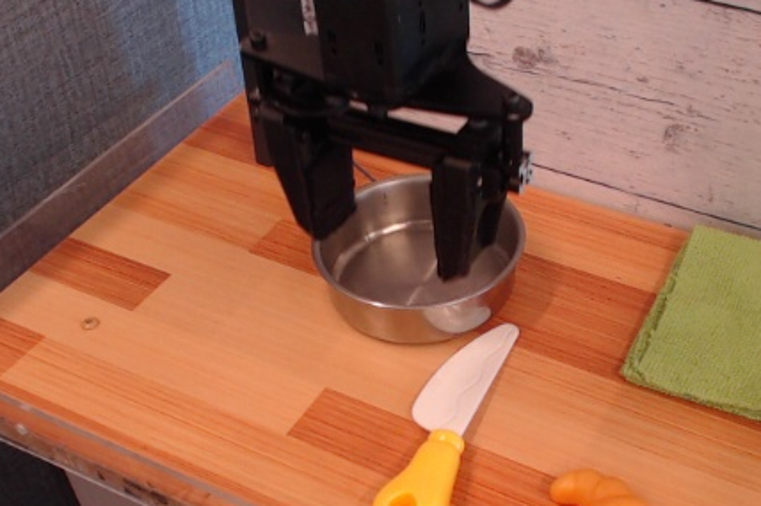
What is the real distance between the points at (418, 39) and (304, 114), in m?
0.05
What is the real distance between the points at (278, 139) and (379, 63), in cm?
5.4
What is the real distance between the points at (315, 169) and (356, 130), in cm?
2.6
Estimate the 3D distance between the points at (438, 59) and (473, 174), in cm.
4.0
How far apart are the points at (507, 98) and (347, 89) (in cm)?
4.9
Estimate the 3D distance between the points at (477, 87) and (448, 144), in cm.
2.1
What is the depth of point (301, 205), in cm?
37.0
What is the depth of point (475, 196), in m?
0.33
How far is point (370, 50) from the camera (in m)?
0.31
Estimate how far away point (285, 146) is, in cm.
35.3
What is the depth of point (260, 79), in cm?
35.5
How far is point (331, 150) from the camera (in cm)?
37.3
